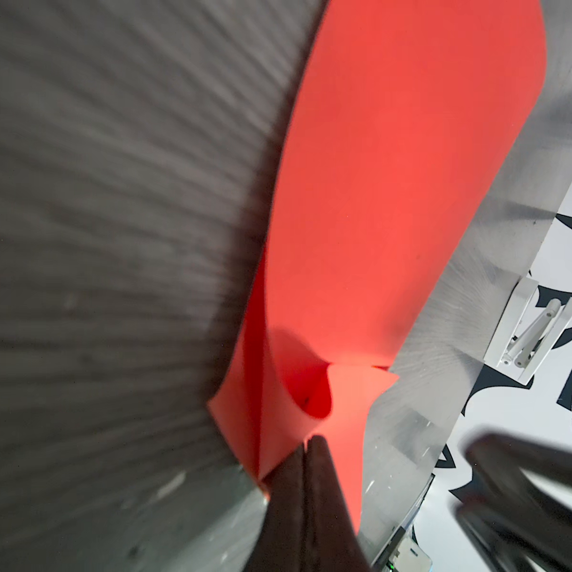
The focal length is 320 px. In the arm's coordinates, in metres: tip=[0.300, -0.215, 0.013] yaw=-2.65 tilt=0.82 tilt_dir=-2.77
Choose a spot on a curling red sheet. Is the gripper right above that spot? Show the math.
Curling red sheet: pixel (425, 76)
Spot straight below the gripper: (287, 449)
Gap right in the picture ≈ 0.035 m
Gap up in the picture ≈ 0.090 m
Picture right, in the arm's axes = (cos(yaw), sin(yaw)) = (cos(-2.65), sin(-2.65)) = (-0.882, -0.472)
Picture up, in the arm's axes = (-sin(yaw), cos(yaw)) = (0.472, -0.882)
Move = gap right × picture right + gap up × picture up = 0.035 × (-0.882, -0.472) + 0.090 × (0.472, -0.882) = (0.012, -0.096) m
New position = tip + move = (0.300, -0.215) + (0.012, -0.096) = (0.312, -0.311) m
Distance to move = √(0.012² + (-0.096)²) = 0.097 m
Lined up (within 0.02 m)? 0.097 ≥ 0.02, so no
